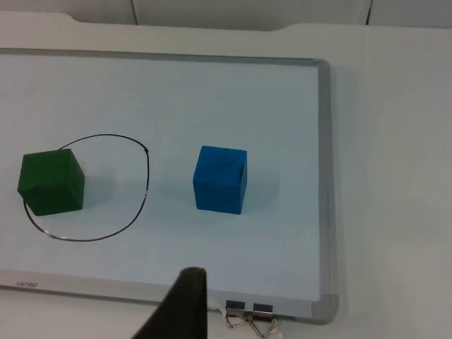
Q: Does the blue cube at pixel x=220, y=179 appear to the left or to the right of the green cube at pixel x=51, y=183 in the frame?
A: right
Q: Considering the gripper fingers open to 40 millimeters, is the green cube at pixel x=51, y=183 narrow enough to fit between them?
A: no
